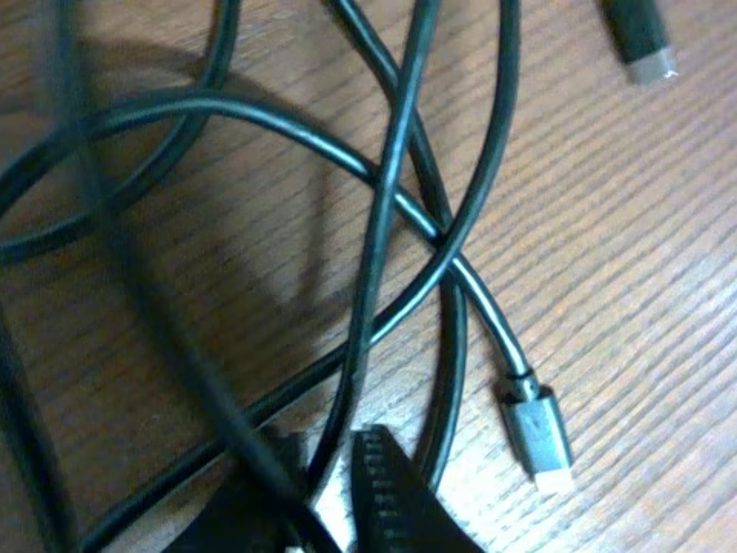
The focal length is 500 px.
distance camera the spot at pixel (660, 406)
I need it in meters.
approx. 0.144 m
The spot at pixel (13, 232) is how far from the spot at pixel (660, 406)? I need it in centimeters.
approx. 16.5 cm
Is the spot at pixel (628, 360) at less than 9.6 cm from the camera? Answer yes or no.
no
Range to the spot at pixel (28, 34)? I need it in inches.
approx. 3.6 in
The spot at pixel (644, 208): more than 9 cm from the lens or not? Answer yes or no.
yes
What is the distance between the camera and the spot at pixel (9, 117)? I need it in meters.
approx. 0.090 m
